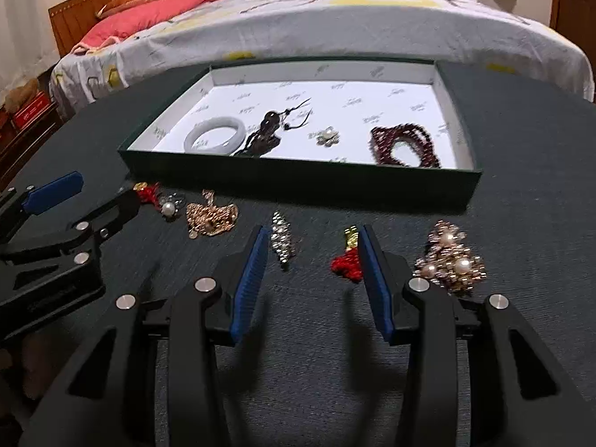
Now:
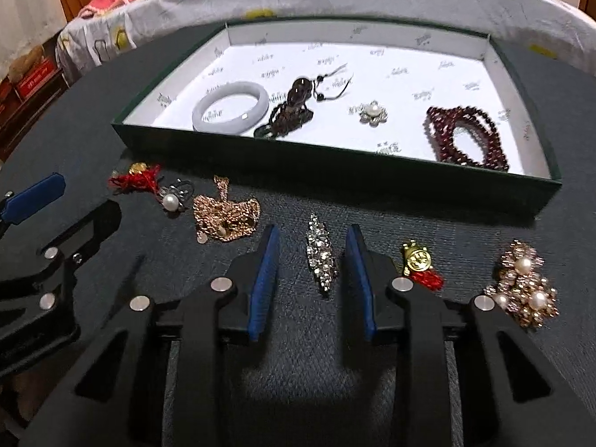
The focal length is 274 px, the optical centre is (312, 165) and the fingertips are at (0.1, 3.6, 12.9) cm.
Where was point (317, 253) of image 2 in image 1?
[279, 237]
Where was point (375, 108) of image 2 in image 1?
[329, 132]
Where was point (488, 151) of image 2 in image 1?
[423, 157]
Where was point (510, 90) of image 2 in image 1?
[449, 107]
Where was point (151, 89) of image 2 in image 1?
[149, 123]
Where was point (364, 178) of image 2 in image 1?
[315, 182]
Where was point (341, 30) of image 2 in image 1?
[307, 69]
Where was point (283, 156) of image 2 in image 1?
[256, 169]
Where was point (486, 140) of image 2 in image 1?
[422, 149]
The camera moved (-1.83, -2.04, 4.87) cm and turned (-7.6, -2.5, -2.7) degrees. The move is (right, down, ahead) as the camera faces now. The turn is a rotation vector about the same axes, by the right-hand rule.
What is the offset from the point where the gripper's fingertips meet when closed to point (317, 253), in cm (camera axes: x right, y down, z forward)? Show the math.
Match in image 1: (279, 237)
Lens distortion: small
Without the rotation = (279, 237) rotated by (7.6, 2.5, 2.7) degrees = (289, 198)
Disparity in y = 198 - 253 = -55 px
Pixels from centre = 198 - 165 = 33 px
Depth = (focal length * move down - pixels from centre * move ahead) / disparity = (274 * (-2.04) - 33 * 4.87) / (-55) = (-558.96 - 160.71) / (-55) = -719.67 / (-55) = 13.1 cm
Right of the camera ~ 0.3 cm
Down from the camera ~ 4.4 cm
From the fingertips = (right, down, depth) - fingertips = (0.3, 4.4, 13.1) - (0.1, 3.6, 12.9) = (0.2, 0.8, 0.2) cm
Would the fingertips close on that exact spot? yes
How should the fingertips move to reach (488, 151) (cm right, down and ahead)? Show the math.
Match in image 1: (423, 157)
Lens distortion: too large to triangulate
Estimated depth ~ 15.8 cm
Right of the camera ~ 11.9 cm
Down from the camera ~ -1.0 cm
From the fingertips = (right, down, depth) - fingertips = (11.9, -1.0, 15.8) - (0.1, 3.6, 12.9) = (11.8, -4.6, 2.9) cm
Would the fingertips close on that exact spot? no
